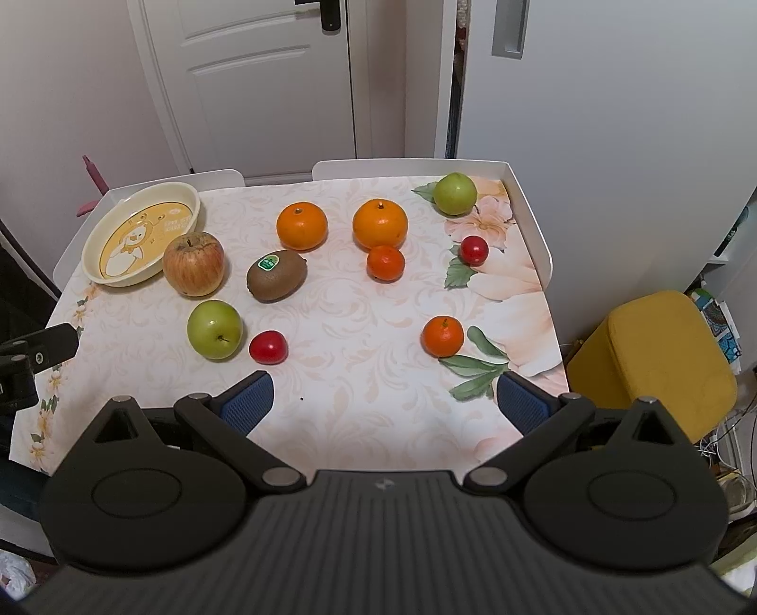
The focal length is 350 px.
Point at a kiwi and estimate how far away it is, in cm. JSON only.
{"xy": [277, 274], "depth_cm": 33.3}
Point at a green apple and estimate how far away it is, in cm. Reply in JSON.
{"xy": [214, 325], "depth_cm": 28.5}
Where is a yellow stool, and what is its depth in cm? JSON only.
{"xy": [655, 347], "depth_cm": 65.2}
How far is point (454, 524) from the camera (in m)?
0.04
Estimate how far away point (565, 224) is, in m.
0.64
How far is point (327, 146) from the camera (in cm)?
132.5
